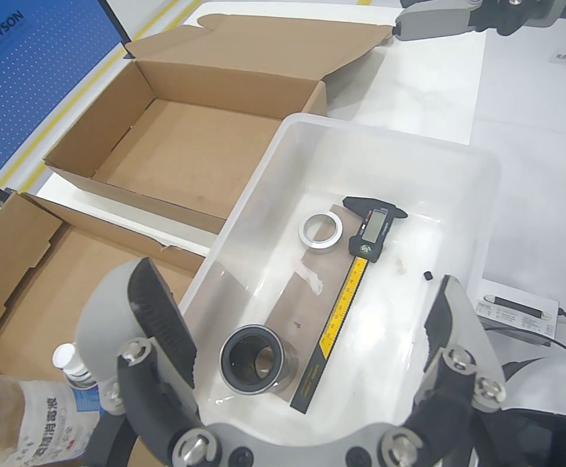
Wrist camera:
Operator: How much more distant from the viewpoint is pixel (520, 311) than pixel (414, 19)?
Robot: 590 mm
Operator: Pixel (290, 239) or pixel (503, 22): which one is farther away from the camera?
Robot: pixel (290, 239)
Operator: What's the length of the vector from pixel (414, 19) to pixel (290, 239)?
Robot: 219 mm
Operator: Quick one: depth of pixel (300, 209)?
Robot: 346 mm
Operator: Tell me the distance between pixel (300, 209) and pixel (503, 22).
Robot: 237 mm
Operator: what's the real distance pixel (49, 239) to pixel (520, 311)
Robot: 1133 mm
